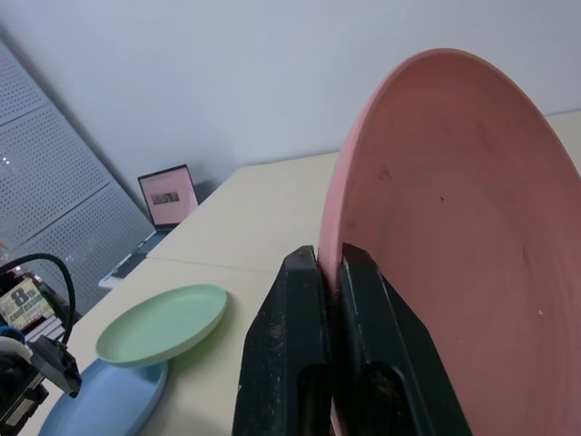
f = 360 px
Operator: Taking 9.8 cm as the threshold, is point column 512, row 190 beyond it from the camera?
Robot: Yep
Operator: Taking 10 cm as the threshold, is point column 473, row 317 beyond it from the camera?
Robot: Yep
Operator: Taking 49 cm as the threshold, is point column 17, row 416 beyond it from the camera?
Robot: Nope
